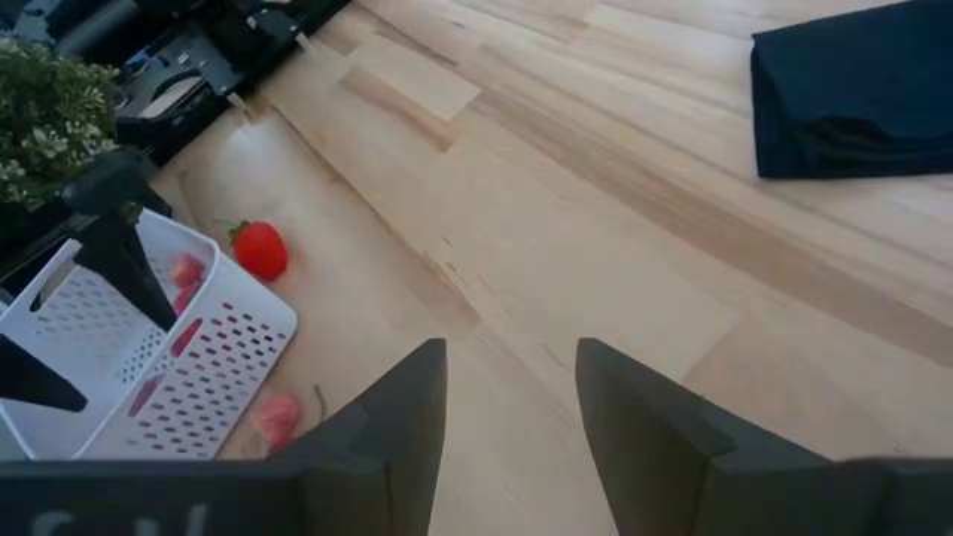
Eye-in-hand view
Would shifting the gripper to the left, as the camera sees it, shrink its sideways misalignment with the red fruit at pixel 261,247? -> Yes.
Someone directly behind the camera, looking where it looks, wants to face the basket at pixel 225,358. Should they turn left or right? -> Left.
